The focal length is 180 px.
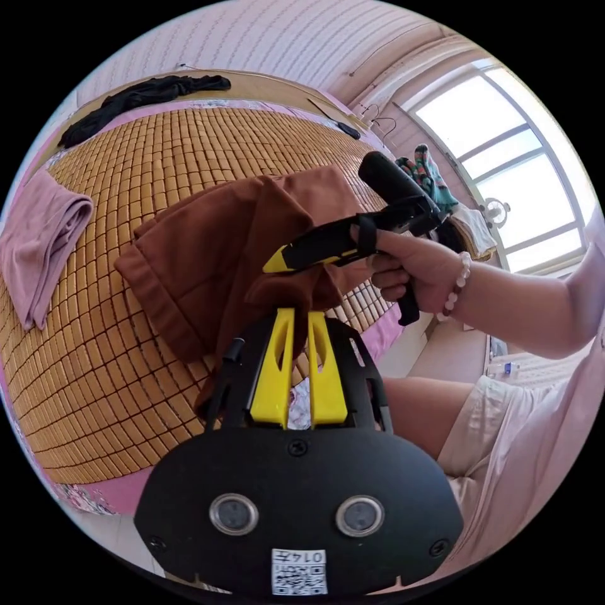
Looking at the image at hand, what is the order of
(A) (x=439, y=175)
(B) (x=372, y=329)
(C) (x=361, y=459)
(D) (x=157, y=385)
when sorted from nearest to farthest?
(C) (x=361, y=459)
(D) (x=157, y=385)
(B) (x=372, y=329)
(A) (x=439, y=175)

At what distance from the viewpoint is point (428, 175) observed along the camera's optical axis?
63.3 cm

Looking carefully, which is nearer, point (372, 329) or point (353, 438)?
point (353, 438)

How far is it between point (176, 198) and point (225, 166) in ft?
0.513

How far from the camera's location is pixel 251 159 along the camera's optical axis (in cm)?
36.5

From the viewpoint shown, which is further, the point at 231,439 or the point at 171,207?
the point at 171,207

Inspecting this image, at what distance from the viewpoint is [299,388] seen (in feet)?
1.019

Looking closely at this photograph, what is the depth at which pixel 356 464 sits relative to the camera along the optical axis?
0.041 m

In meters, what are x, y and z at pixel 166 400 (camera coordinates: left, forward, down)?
(0.212, 0.198, 0.140)

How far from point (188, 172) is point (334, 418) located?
489 millimetres

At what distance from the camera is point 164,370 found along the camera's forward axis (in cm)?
20.8

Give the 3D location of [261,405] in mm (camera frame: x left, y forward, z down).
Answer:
(17, 64, 39)

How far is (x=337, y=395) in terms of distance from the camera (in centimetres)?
6.9

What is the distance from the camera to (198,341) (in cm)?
23.2

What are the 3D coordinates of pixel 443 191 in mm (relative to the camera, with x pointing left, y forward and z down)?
(-776, 682, -659)

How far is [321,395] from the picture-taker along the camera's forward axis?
2.73 inches

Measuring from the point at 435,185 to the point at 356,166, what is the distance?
0.475 m

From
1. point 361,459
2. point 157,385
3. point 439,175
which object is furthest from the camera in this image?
point 439,175

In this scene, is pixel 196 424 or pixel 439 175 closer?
pixel 196 424

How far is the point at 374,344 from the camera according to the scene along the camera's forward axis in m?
0.434

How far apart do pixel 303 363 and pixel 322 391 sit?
25.6 centimetres

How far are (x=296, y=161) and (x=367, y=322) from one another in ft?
1.764

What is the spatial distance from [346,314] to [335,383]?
339 mm
